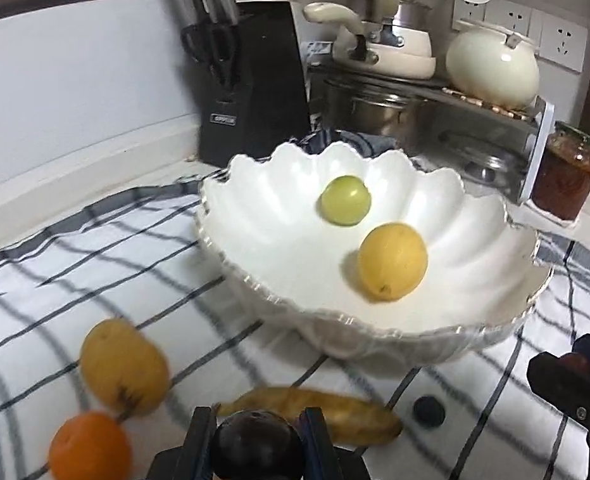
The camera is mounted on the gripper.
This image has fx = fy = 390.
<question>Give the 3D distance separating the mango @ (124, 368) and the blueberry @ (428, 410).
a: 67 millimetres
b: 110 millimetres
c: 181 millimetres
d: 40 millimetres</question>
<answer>c</answer>
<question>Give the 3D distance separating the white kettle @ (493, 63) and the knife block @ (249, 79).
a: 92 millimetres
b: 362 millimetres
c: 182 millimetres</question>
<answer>b</answer>
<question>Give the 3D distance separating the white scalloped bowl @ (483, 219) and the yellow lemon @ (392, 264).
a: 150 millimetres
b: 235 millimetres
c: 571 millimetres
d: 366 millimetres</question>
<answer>a</answer>
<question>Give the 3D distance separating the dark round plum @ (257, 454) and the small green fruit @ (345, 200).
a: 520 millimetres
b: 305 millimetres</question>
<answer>b</answer>
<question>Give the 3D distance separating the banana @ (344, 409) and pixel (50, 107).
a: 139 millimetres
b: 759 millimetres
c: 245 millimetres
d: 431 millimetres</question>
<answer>d</answer>
